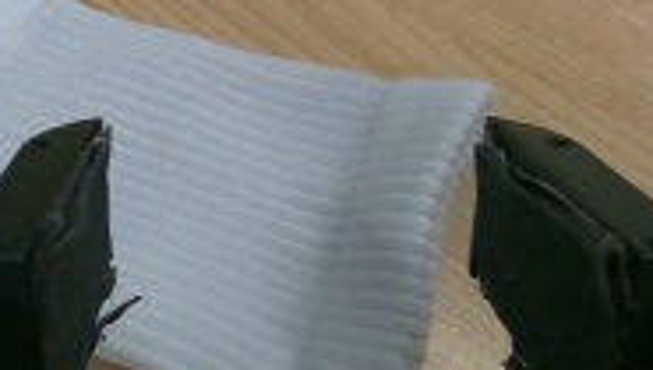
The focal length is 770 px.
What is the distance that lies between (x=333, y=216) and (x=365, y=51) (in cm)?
5.0

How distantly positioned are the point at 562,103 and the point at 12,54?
0.402ft

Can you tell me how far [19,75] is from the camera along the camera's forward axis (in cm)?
16.1

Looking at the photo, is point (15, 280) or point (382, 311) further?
point (382, 311)

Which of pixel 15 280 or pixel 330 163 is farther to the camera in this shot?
pixel 330 163

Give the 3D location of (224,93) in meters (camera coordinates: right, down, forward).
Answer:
(-0.022, -0.019, 0.160)

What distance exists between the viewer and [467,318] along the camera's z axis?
0.504ft

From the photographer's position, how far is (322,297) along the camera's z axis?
0.14 m

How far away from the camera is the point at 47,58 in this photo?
6.39 inches

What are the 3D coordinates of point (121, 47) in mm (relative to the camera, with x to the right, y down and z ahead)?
(-45, -30, 164)

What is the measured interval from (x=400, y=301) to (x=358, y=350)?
11 mm

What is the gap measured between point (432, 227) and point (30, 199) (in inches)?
2.89

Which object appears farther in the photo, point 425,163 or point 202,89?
point 202,89

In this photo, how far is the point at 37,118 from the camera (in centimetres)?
15.6

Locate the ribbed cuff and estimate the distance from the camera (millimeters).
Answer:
[312,255], 144 millimeters

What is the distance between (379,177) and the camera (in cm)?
14.3

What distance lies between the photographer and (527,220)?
89 millimetres

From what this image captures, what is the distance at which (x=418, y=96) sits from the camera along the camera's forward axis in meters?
0.15
